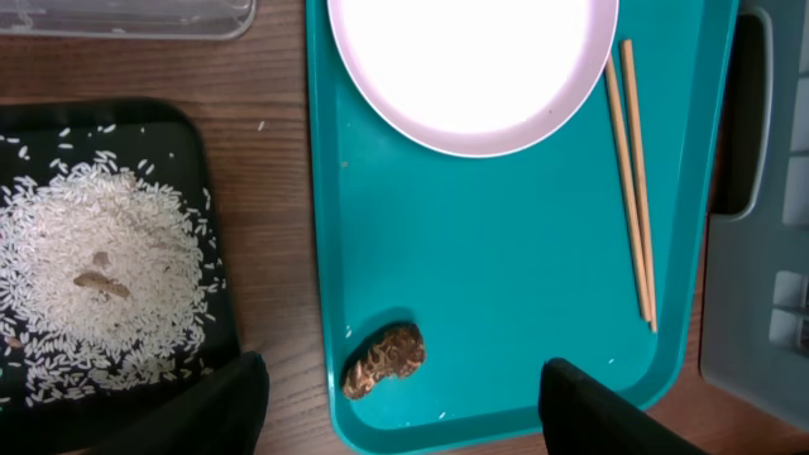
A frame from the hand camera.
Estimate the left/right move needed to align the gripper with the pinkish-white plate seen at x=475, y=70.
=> right by 1.9 inches
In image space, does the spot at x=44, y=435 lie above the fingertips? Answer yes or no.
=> no
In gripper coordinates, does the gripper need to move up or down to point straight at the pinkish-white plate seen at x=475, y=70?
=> up
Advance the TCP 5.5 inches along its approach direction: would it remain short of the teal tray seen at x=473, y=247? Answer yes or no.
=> yes
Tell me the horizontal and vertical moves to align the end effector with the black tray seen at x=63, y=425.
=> left by 8.4 inches, then down by 5.9 inches
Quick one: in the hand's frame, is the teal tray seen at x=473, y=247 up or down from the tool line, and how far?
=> down by 2.9 inches
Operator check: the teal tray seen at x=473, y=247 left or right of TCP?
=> right
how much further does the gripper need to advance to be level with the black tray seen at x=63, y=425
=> 4.1 inches
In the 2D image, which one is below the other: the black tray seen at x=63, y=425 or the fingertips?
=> the black tray seen at x=63, y=425
